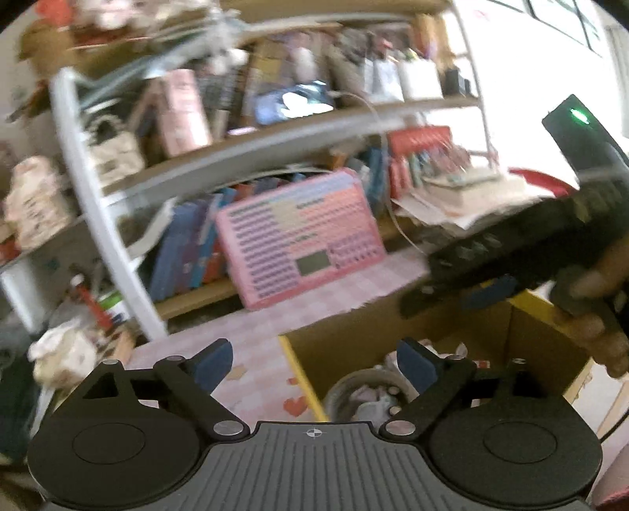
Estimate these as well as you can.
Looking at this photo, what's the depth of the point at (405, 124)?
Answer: 87 centimeters.
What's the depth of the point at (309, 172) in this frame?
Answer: 63 centimeters.
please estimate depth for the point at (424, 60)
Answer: 53 centimeters.
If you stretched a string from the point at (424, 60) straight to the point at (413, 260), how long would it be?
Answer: 48 centimeters.
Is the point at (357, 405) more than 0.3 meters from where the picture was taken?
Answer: No.
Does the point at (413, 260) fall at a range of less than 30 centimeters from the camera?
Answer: No.
